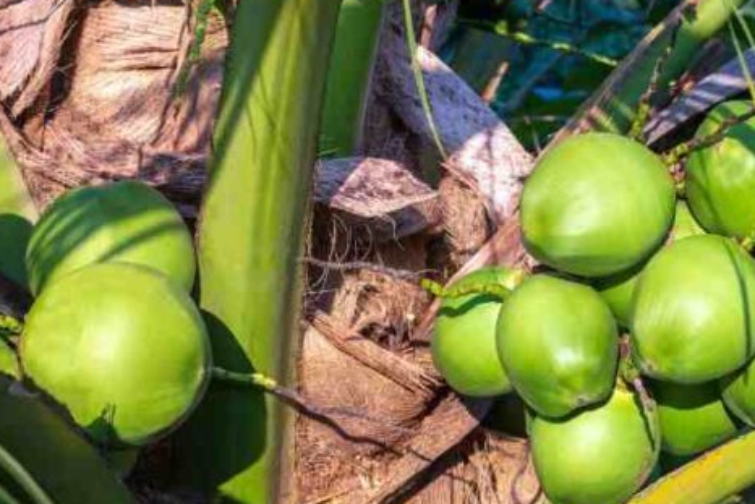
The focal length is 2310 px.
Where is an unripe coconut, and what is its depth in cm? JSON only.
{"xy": [117, 352], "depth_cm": 230.9}
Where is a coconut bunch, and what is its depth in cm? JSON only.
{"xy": [707, 294], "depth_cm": 251.2}
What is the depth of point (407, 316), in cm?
283.8
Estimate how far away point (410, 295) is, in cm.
284.8
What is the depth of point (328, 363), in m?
2.73
